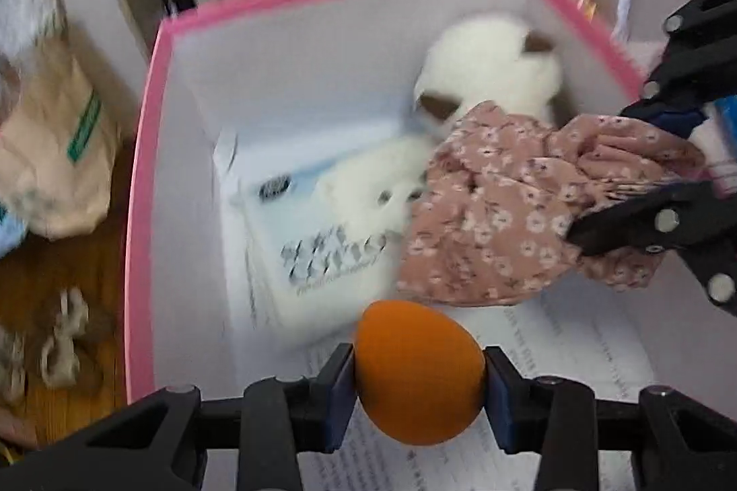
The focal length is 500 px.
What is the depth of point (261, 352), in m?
0.233
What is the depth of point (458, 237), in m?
0.169
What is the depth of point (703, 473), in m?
0.062
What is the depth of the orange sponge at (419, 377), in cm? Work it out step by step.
Actual size ≈ 4.2 cm
Endpoints: (419, 305), (419, 445)
Size in the image = 445 − 305 = 140 px
Depth = focal length × actual size / size in the image = 500 × 4.2 / 140 = 15.0 cm
